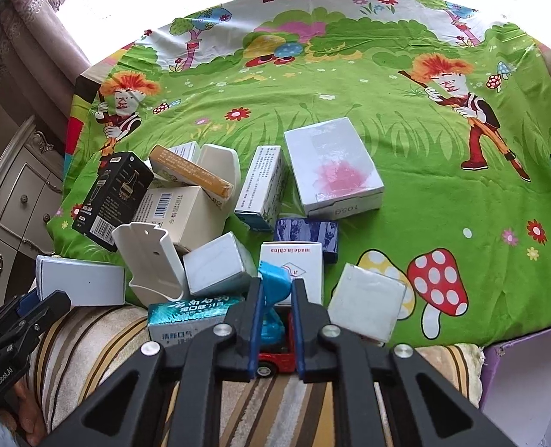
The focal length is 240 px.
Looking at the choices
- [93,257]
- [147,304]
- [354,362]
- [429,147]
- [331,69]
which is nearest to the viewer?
[354,362]

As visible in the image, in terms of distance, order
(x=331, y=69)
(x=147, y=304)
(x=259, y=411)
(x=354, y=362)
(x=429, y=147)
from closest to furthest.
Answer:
(x=354, y=362), (x=259, y=411), (x=147, y=304), (x=429, y=147), (x=331, y=69)

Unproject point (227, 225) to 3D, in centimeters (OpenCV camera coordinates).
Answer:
(-4.6, 0.1, 22.4)

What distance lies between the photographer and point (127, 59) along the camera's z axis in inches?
14.06

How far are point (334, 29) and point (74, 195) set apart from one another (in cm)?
55.7

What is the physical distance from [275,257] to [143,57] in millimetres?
553

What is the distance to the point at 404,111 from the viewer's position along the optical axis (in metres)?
0.245

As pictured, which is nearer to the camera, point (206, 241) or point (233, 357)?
point (233, 357)

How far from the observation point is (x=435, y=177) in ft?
0.636

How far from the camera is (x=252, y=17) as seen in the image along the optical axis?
37.9cm

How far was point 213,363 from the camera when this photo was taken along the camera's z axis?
2.42 inches

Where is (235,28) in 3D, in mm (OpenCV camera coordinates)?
(-87, -419, 380)

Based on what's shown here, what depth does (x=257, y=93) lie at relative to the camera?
32.6 cm

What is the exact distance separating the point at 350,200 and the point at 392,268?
63mm

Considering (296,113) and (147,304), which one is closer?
(147,304)

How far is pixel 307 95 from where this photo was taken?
0.965 ft

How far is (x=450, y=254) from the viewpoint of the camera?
0.523 feet

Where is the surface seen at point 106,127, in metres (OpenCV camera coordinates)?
(-0.332, -0.186, 0.353)

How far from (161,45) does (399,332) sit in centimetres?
68.1

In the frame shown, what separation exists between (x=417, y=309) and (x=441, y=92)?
12.30 inches

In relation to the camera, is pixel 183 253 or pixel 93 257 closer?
pixel 183 253

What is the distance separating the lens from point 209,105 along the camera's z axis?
34.4cm

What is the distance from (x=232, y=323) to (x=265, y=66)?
0.437m
